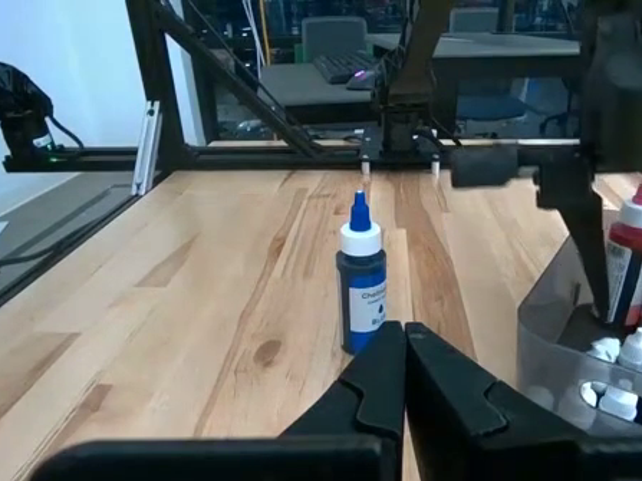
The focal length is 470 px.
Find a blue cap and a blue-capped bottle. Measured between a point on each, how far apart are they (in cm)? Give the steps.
Blue cap: pixel (359, 223), depth: about 30.2 cm
Blue-capped bottle: pixel (359, 259), depth: about 30.4 cm
Difference across the image: about 2.3 cm
Depth difference = 30.4 - 30.2 = 0.2 cm
Straight-line distance = sqrt(difference across the image^2 + depth difference^2) = sqrt(2.3^2 + 0.2^2) = 2.3 cm
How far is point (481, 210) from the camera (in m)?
0.58
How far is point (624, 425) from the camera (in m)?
0.24
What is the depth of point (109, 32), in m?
3.29
